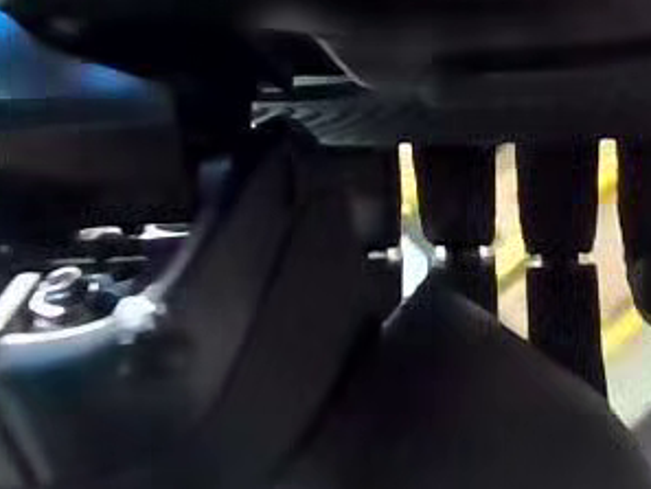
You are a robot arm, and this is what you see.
Q1. Of the point at x=248, y=452 and the point at x=470, y=148, which sits deeper in the scene? Answer in a sentence.
A1. Checking the point at x=248, y=452 against the point at x=470, y=148, the farther from the camera turns out to be the point at x=470, y=148.

Q2. Figure out whether the point at x=106, y=156 or the point at x=586, y=288 is nearer the camera. Answer in a sentence.
A2. Weighing the point at x=586, y=288 against the point at x=106, y=156 for camera distance, the nearer is the point at x=106, y=156.

Q3. How far off is the point at x=23, y=277 from whoever took this picture? Answer in a sentence.
A3. From the lens, the point at x=23, y=277 is about 6.0 centimeters away.

Q4. Distance of the point at x=145, y=231 from the lens? Answer in a sentence.
A4. The depth of the point at x=145, y=231 is 6.5 centimeters.

Q5. From the camera, how far is the point at x=349, y=463? Answer in a sentence.
A5. From where the picture was taken, the point at x=349, y=463 is about 6.6 centimeters away.

Q6. How far apart, point to point, are the point at x=248, y=452 and the point at x=470, y=148? Answer in a sentence.
A6. The distance separating the point at x=248, y=452 and the point at x=470, y=148 is roughly 8.4 centimeters.

